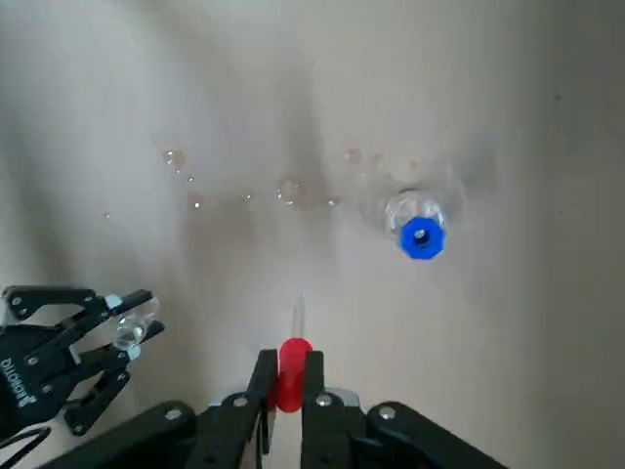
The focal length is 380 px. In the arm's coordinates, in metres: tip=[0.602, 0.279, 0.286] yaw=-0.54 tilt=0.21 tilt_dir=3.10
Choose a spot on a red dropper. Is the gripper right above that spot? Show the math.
Red dropper: at (292, 363)
Going straight down, the gripper lands at: (353, 231)
Error right in the image: about 0.001 m
Error up in the image: about 0.005 m, after correcting for the viewing angle (in raw pixels, the point is below the landing spot)
Image right, in the arm's axes = (cos(yaw), sin(yaw)) = (cos(-0.54), sin(-0.54)) = (0.858, -0.514)
Image up, in the arm's axes = (-sin(yaw), cos(yaw)) = (0.514, 0.858)
Move = error right * image right + error up * image up = 0.001 * (0.858, -0.514) + 0.005 * (0.514, 0.858) = (0.003, 0.004) m
Goal = tip + move = (0.602, 0.279) + (0.003, 0.004) = (0.605, 0.283) m
Length of the move = sqrt(0.003^2 + 0.004^2) = 0.005 m
Lined up (within 0.02 m)? 0.005 < 0.02, so yes
